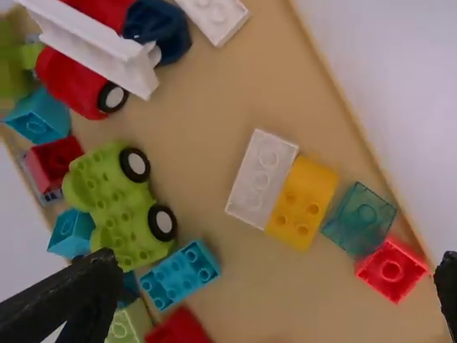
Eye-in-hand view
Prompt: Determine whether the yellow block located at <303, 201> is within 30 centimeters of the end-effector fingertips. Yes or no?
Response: Yes

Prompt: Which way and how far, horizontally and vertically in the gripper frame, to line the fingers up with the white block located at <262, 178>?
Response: Left by 0.4 inches, down by 1.7 inches

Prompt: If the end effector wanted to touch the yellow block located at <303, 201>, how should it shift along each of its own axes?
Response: Right by 0.7 inches, down by 2.0 inches, forward by 4.1 inches

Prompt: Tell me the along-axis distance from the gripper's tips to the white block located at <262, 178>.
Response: Approximately 4.9 inches

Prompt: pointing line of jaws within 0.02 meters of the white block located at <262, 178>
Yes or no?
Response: No

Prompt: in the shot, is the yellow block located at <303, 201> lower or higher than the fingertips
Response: Higher

